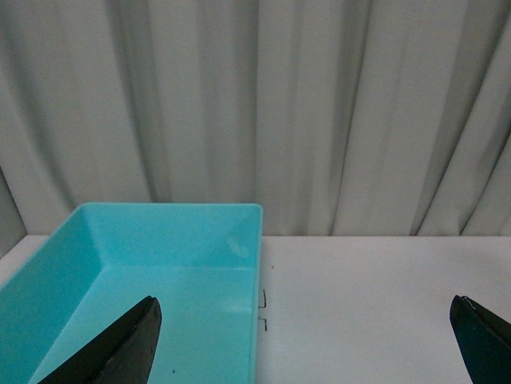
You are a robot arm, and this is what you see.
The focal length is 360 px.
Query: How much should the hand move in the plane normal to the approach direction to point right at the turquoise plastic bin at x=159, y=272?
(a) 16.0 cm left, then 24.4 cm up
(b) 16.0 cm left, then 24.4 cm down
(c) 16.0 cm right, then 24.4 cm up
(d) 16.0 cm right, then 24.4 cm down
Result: b
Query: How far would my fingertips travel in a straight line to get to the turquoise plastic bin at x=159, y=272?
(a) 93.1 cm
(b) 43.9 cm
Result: b
